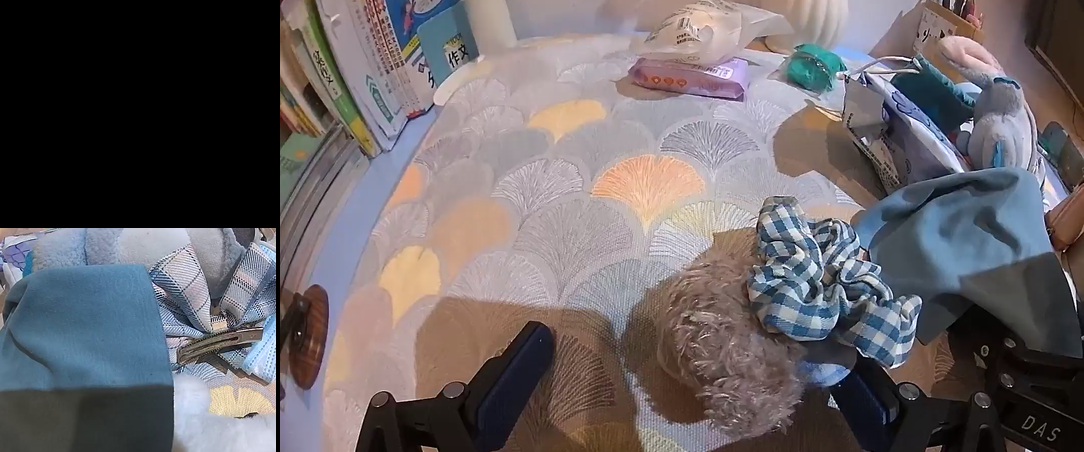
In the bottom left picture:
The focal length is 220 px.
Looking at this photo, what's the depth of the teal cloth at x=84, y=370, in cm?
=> 7.5 cm.
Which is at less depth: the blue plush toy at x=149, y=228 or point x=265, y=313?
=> The blue plush toy at x=149, y=228.
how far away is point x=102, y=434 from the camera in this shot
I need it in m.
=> 0.067 m.
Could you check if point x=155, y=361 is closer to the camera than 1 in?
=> No.
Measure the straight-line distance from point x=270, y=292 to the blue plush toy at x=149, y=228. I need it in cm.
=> 7.0 cm.
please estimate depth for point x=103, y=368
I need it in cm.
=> 7.4 cm.
